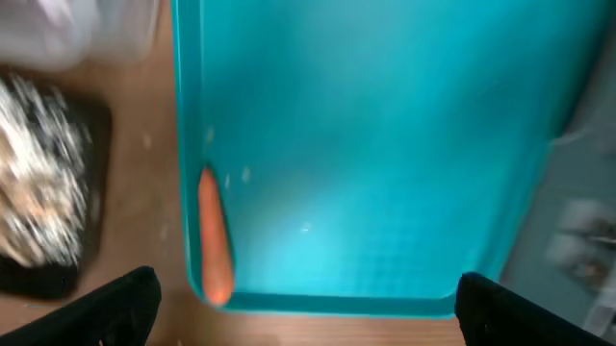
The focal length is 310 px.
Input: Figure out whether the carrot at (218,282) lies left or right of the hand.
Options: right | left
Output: left
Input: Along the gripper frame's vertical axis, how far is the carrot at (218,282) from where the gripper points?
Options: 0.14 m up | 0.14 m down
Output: 0.14 m down
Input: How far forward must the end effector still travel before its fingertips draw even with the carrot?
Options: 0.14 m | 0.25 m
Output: 0.14 m
